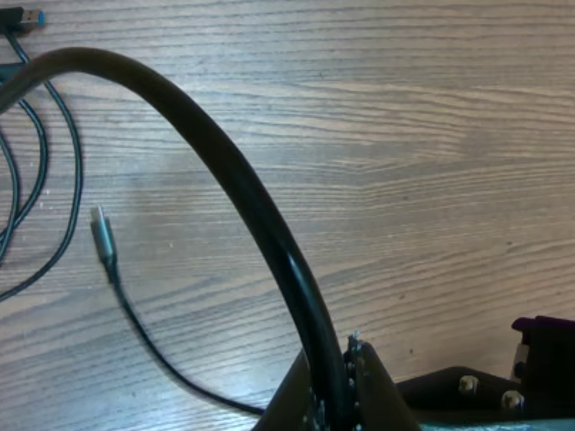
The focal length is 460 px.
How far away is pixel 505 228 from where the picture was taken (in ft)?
1.508

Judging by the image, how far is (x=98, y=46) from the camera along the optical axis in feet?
1.197

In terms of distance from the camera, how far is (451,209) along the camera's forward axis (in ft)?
1.457

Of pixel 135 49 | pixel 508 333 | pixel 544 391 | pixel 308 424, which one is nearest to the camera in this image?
pixel 308 424

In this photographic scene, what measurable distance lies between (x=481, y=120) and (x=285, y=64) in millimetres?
203

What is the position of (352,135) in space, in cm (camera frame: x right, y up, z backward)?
(5.9, 7.2, -41.4)

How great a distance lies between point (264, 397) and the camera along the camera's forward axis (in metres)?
0.428

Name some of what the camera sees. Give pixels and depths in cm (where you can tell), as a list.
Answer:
- cables (231, 168)
- bench (531, 113): 45.0 cm

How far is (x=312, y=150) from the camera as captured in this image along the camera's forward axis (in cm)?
40.9

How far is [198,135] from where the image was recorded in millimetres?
70

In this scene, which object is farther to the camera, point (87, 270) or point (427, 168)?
point (427, 168)

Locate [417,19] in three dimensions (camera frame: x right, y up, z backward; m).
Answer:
(0.121, 0.183, -0.413)

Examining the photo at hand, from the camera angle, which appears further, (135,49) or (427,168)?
(427,168)

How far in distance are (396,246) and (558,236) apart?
19.6cm

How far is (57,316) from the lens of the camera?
385 millimetres

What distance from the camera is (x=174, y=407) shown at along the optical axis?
0.413m

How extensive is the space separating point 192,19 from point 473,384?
33.8 cm

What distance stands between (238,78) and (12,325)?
10.12 inches
